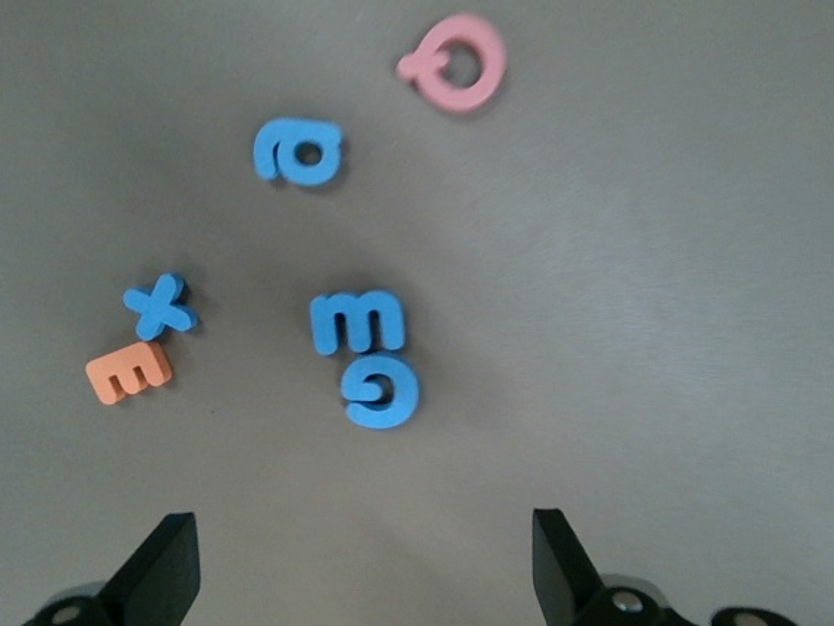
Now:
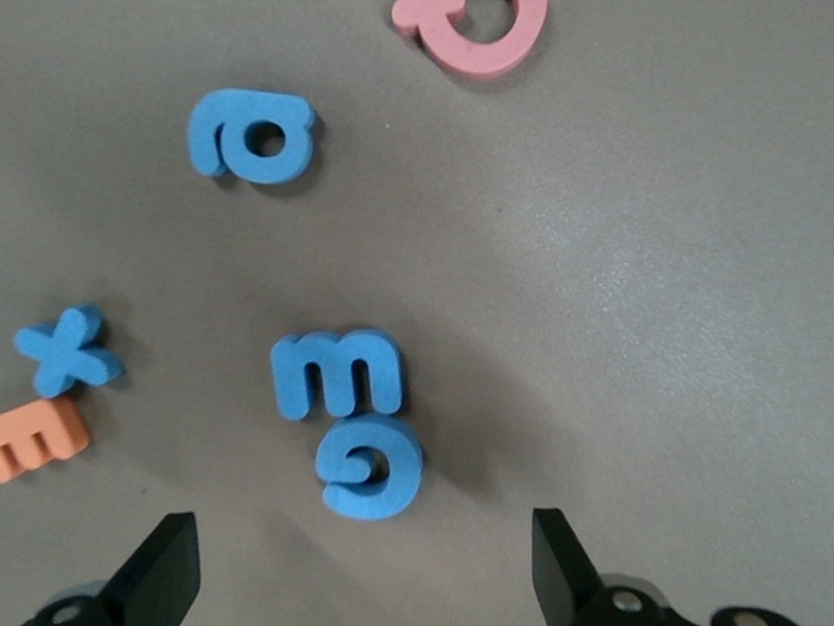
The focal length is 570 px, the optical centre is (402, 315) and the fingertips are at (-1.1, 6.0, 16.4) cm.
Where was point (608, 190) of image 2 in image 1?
[549, 190]
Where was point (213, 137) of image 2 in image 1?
[272, 152]
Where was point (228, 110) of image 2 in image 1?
[282, 133]
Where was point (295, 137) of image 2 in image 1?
[330, 153]
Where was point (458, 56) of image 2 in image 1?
[444, 96]
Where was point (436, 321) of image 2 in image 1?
[429, 283]
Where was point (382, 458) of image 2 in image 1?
[390, 383]
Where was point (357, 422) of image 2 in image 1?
[372, 356]
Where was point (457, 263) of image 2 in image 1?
[443, 242]
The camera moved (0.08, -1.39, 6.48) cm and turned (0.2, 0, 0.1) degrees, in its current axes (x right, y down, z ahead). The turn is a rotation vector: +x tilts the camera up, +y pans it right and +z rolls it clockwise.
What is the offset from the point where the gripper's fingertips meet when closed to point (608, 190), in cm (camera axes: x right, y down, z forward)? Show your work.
In image 1: (549, 190)
Lens distortion: small
Corrected for the turn = (549, 190) rotated by (-0.2, 0, -0.1) degrees = (549, 192)
Parallax in x = 549 - 608 = -59 px
Pixels from centre = 549 - 402 = 147 px
Depth = (focal length * move right - pixels from centre * move ahead) / parallax = (570 * 0.08 - 147 * 6.48) / (-59) = (45.6 - 952.56) / (-59) = -906.96 / (-59) = 15.4 cm
Right of the camera = (x - centre x) * depth / focal length = (608 - 402) * 15.4 / 570 = 5.6 cm
Down from the camera = (y - centre y) * depth / focal length = (190 - 315) * 15.4 / 570 = -3.4 cm
Offset = (right, down, depth) - fingertips = (5.6, -3.4, 15.4) - (-1.1, 6.0, 16.4) = (6.7, -9.4, -1.0) cm
Would closing now pinch that exact spot? no
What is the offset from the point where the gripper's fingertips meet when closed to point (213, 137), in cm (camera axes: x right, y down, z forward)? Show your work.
In image 1: (272, 152)
Lens distortion: small
Corrected for the turn = (272, 152) rotated by (-0.2, 0, -0.1) degrees = (272, 154)
Parallax in x = 272 - 213 = 59 px
Pixels from centre = 272 - 402 = -130 px
Depth = (focal length * move right - pixels from centre * move ahead) / parallax = (570 * 0.08 - (-130) * 6.48) / 59 = (45.6 - (-842.4)) / 59 = 888 / 59 = 15.1 cm
Right of the camera = (x - centre x) * depth / focal length = (213 - 402) * 15.1 / 570 = -5.0 cm
Down from the camera = (y - centre y) * depth / focal length = (137 - 315) * 15.1 / 570 = -4.7 cm
Offset = (right, down, depth) - fingertips = (-5.0, -4.7, 15.1) - (-1.1, 6.0, 16.4) = (-3.9, -10.7, -1.3) cm
Would closing now pinch that exact spot? no
